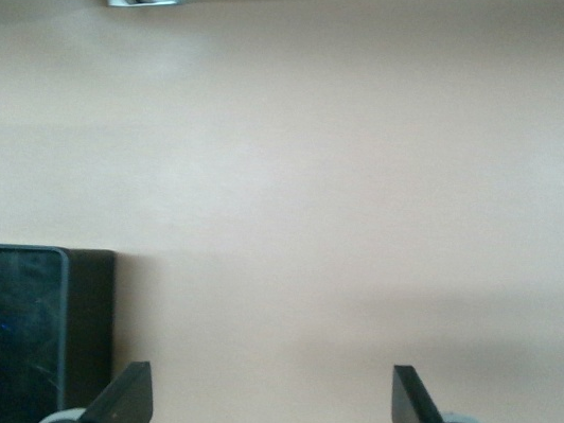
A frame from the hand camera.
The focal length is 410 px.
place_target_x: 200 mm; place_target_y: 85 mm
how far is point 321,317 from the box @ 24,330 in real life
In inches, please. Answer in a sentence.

I get 14.0 inches.

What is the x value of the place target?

200 mm

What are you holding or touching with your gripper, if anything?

Nothing can be seen between the gripper's fingers, which are apart.

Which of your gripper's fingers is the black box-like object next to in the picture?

The left one

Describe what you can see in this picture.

A plain beige surface fills most of the view, with a black box-like object at the left, two dark gripper fingers at the bottom edge, and a bit of something shiny at the top edge.

